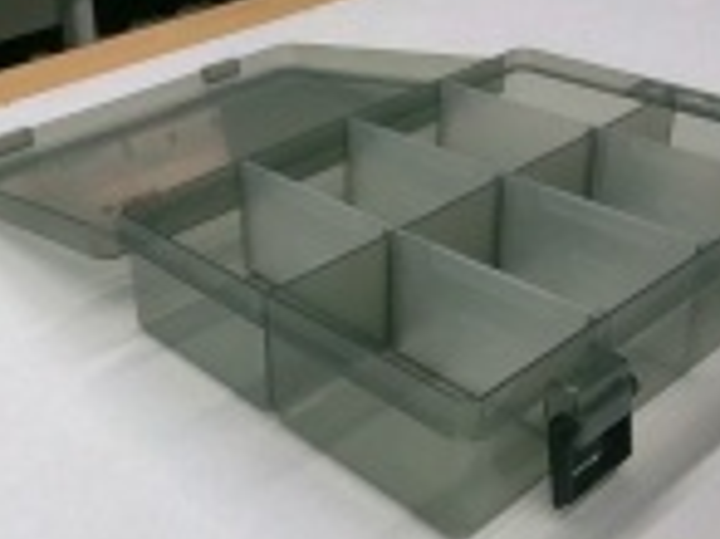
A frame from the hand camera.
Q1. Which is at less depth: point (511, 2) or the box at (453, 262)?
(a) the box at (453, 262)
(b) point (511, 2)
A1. (a) the box at (453, 262)

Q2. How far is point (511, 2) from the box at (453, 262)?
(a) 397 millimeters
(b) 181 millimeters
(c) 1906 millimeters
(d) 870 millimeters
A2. (a) 397 millimeters

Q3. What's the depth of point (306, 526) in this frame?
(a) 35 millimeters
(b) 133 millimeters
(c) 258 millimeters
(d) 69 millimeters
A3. (c) 258 millimeters

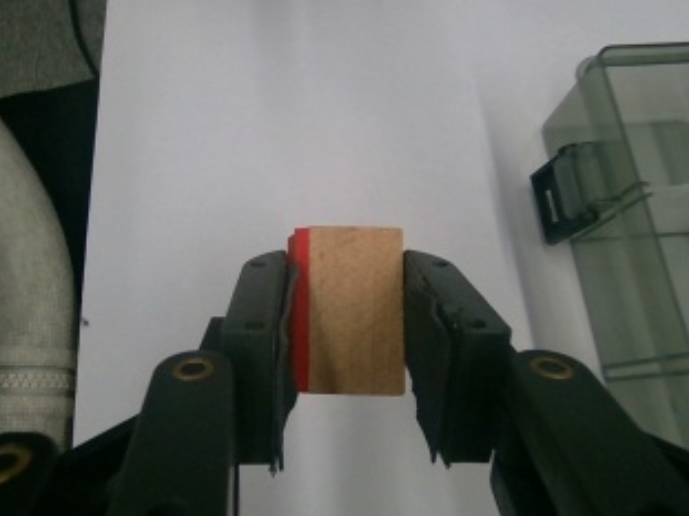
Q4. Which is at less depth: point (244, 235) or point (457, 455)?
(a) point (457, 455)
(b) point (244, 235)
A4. (a) point (457, 455)

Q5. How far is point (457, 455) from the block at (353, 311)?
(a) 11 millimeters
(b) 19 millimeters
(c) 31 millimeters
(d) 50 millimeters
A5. (c) 31 millimeters

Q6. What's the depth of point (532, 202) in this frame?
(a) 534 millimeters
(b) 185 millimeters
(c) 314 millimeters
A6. (b) 185 millimeters

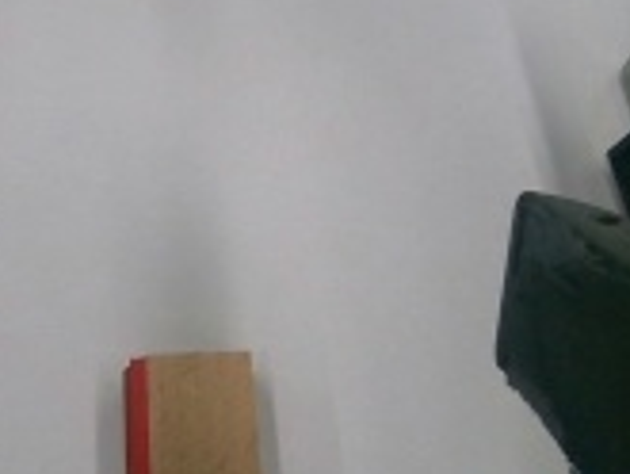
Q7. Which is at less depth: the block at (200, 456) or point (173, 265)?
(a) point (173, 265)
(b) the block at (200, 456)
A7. (b) the block at (200, 456)

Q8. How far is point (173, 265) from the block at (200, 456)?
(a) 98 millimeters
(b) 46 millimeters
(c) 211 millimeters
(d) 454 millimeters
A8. (b) 46 millimeters

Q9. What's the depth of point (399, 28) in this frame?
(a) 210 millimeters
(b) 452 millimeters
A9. (a) 210 millimeters

